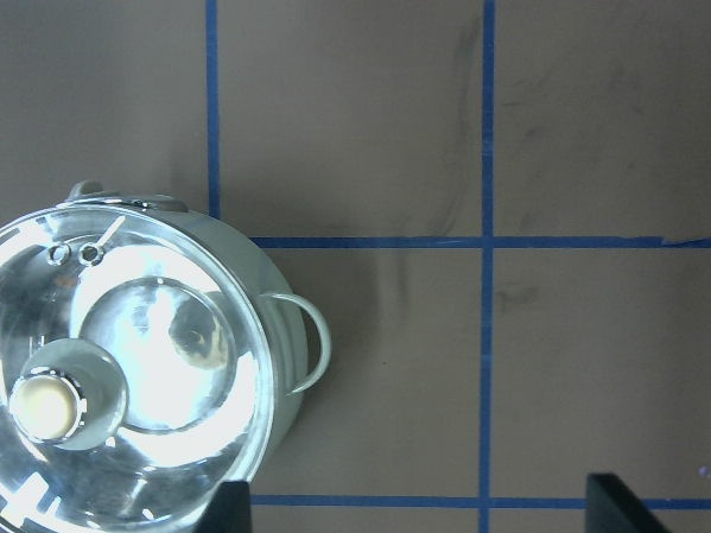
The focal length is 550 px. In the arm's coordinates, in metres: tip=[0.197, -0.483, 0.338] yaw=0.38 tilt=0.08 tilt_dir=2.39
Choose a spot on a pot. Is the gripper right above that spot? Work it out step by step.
Pot: pixel (150, 373)
Spot straight below the gripper: (400, 342)
Error right in the picture ≈ -0.193 m
Error up in the picture ≈ -0.010 m
Picture right, in the arm's axes = (cos(yaw), sin(yaw)) = (cos(0.38), sin(0.38)) = (0.929, 0.371)
Picture up, in the arm's axes = (-sin(yaw), cos(yaw)) = (-0.371, 0.929)
Move = error right * picture right + error up * picture up = -0.193 * (0.929, 0.371) + (-0.010) * (-0.371, 0.929) = (-0.176, -0.081) m
New position = tip + move = (0.197, -0.483) + (-0.176, -0.081) = (0.021, -0.564) m
Distance to move = sqrt((-0.176)^2 + (-0.081)^2) = 0.194 m
Lined up (within 0.02 m)? 0.194 >= 0.02, so no
